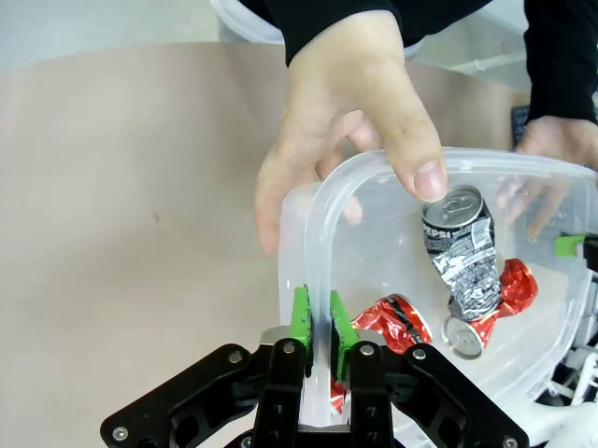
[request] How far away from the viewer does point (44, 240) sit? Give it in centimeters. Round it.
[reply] 26 centimeters or so.
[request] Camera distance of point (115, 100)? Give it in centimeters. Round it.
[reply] Roughly 27 centimeters from the viewpoint.
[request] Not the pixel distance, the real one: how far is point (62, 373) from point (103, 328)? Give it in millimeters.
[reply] My estimate is 80 millimeters.
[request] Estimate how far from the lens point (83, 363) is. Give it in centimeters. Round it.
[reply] The camera is 28 centimeters from point (83, 363).
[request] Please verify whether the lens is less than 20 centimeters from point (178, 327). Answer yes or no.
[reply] No.
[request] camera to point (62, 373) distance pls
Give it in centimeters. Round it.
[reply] The camera is 27 centimeters from point (62, 373).
